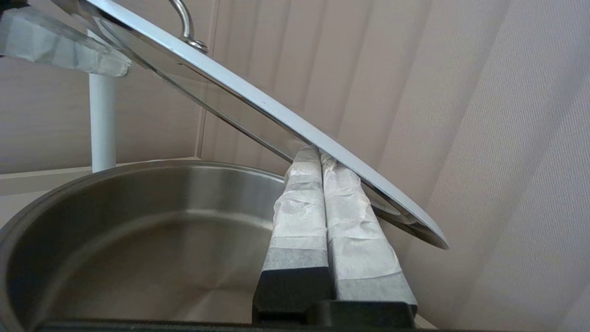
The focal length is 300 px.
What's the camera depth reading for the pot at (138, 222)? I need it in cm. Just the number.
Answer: 37.4
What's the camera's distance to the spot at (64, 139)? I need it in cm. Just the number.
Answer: 51.1
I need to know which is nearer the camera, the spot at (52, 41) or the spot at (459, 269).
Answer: spot at (52, 41)
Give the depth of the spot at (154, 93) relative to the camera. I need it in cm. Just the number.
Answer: 59.7
